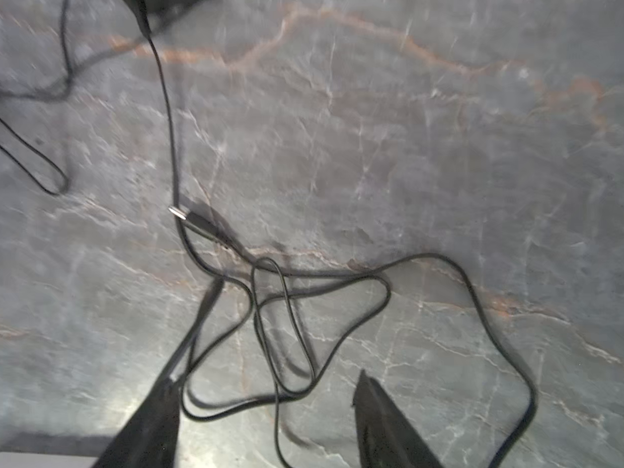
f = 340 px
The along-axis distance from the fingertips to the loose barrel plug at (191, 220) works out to 9 centimetres.
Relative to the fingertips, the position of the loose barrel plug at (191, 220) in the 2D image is higher.
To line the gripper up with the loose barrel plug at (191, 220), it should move 4 centimetres left and 0 centimetres up.
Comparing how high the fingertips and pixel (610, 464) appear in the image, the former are higher.
